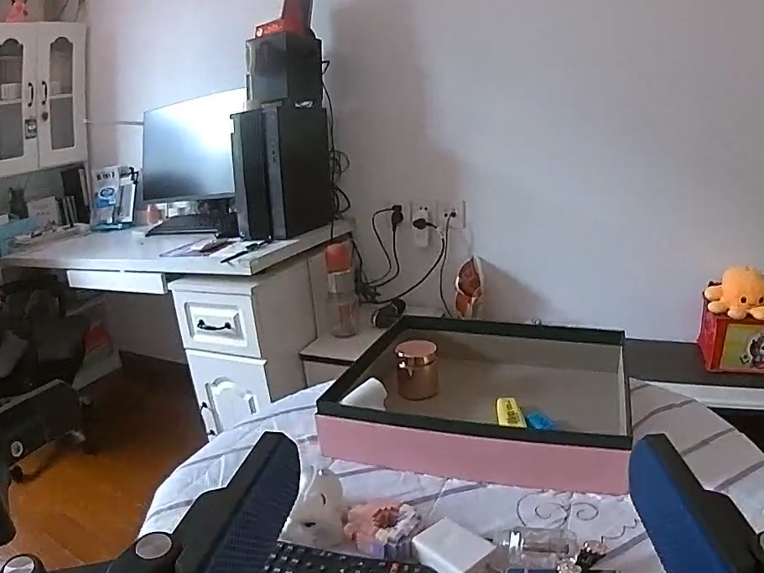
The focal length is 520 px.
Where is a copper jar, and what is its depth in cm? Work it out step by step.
Location: (419, 368)
Edge pixels: (415, 339), (419, 400)
Span in pixels = √((419 - 415)² + (400 - 339)²) = 61 px
Physical span ≈ 6.6 cm
Distance = focal length × physical span / span in pixels = 520 × 6.6 / 61 = 56.3 cm
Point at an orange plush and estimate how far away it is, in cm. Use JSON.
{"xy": [745, 294], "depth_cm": 116.8}
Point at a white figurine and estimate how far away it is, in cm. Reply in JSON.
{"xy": [321, 505], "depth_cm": 34.1}
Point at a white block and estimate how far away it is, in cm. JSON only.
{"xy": [453, 548], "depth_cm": 32.4}
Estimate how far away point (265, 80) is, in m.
1.25
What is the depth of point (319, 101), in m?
1.41
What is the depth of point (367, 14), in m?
1.40
